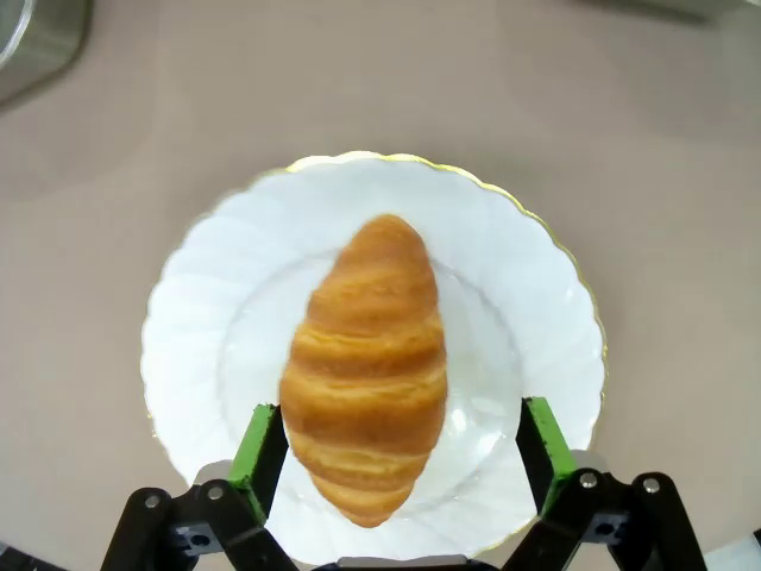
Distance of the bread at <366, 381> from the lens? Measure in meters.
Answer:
approx. 0.151 meters
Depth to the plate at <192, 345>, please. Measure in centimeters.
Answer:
approx. 18.8 centimeters
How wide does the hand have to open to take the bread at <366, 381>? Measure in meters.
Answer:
approx. 0.063 meters
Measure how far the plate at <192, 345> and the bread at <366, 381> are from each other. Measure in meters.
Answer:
approx. 0.092 meters
